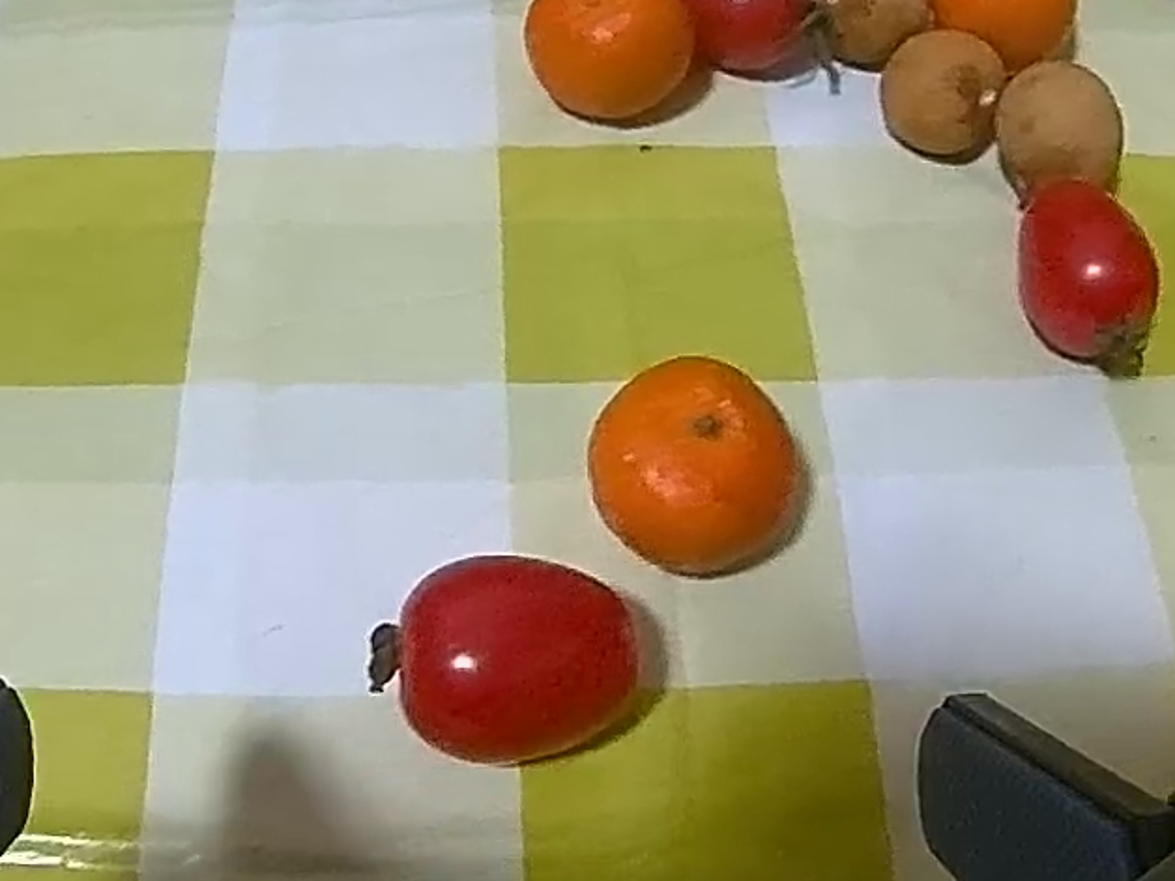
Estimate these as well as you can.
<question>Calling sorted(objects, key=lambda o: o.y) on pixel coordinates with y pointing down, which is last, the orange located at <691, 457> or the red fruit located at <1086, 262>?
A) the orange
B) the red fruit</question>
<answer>A</answer>
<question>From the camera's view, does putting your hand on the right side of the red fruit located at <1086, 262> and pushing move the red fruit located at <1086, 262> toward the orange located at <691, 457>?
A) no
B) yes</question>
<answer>B</answer>
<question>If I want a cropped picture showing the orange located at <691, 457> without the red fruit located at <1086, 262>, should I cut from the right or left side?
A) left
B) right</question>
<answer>B</answer>
